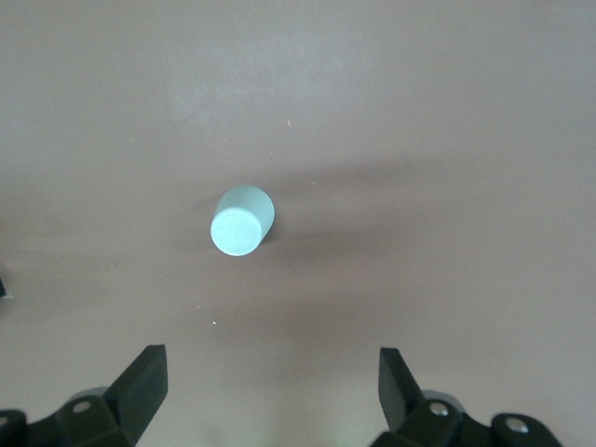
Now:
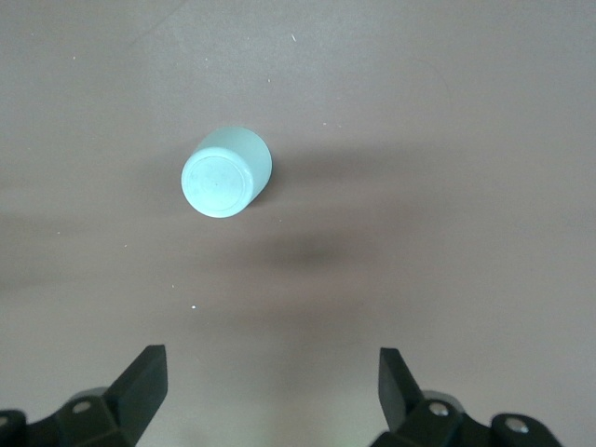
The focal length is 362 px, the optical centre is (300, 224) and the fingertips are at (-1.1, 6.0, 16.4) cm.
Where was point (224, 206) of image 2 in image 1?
[242, 247]
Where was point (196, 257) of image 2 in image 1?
[218, 283]
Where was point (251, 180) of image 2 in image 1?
[260, 228]
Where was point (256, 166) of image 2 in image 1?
[263, 216]
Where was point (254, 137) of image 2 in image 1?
[261, 193]
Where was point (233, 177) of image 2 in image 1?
[247, 227]
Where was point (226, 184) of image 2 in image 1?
[242, 232]
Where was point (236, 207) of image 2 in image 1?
[249, 247]
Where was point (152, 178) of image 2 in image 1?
[184, 224]
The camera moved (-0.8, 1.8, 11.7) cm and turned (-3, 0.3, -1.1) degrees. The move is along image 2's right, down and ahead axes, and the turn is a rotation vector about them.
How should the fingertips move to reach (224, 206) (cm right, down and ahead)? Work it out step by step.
Same point in image 1: (242, 247)
Lens distortion: small
With the camera's turn undone = (242, 247) rotated by (3, -0.3, 1.1) degrees = (240, 227)
Shift in y = 227 − 206 = 21 px
Pixels from centre = 227 − 224 = 3 px
Depth = (focal length × move down − pixels from centre × move ahead) ÷ shift = (362 × 1.8 − 3 × 11.7) ÷ 21 = (651.6 − 35.1) ÷ 21 = 616.5 ÷ 21 = 29.4 cm
Right of the camera = (x − centre x) × depth ÷ focal length = (224 − 300) × 29.4 ÷ 362 = -6.2 cm
Down from the camera = (y − centre y) × depth ÷ focal length = (206 − 224) × 29.4 ÷ 362 = -1.5 cm
From the fingertips = (right, down, depth) − fingertips = (-6.2, -1.5, 29.4) − (-1.1, 6.0, 16.4) = (-5.1, -7.5, 13.0) cm
Between the fingers? no
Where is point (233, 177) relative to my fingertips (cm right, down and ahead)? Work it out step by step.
Same point in image 1: (247, 227)
Lens distortion: small
With the camera's turn undone = (247, 227) rotated by (3, -0.3, 1.1) degrees = (245, 207)
Shift in y = 207 − 177 = 30 px
Pixels from centre = 207 − 224 = -17 px
Depth = (focal length × move down − pixels from centre × move ahead) ÷ shift = (362 × 1.8 − (-17) × 11.7) ÷ 30 = (651.6 − (-198.9)) ÷ 30 = 850.5 ÷ 30 = 28.4 cm
Right of the camera = (x − centre x) × depth ÷ focal length = (233 − 300) × 28.4 ÷ 362 = -5.3 cm
Down from the camera = (y − centre y) × depth ÷ focal length = (177 − 224) × 28.4 ÷ 362 = -3.7 cm
From the fingertips = (right, down, depth) − fingertips = (-5.3, -3.7, 28.4) − (-1.1, 6.0, 16.4) = (-4.2, -9.7, 12.0) cm
Between the fingers? no
